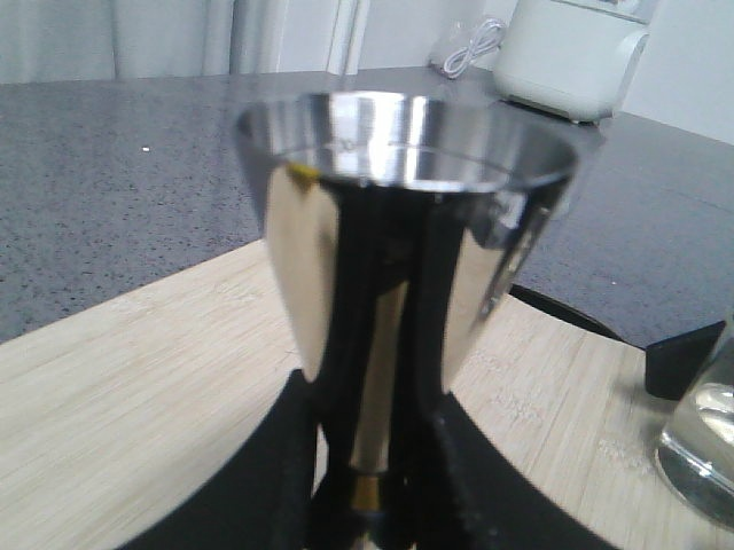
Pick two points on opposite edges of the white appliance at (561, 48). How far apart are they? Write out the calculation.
True span ≈ 20.4 cm
Opposite edges: (507, 30), (632, 72)
Span in pixels = √((632 − 507)² + (72 − 30)²) = 132 px
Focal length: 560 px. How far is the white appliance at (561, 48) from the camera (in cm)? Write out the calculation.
Distance = focal length × true span ÷ span in pixels = 560 × 20.4 ÷ 132 = 86.5 cm
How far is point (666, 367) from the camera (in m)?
0.231
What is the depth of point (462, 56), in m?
1.054
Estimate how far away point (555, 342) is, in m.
0.267
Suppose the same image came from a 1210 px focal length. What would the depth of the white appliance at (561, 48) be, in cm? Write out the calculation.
Distance = focal length × true span ÷ span in pixels = 1210 × 20.4 ÷ 132 = 187.0 cm
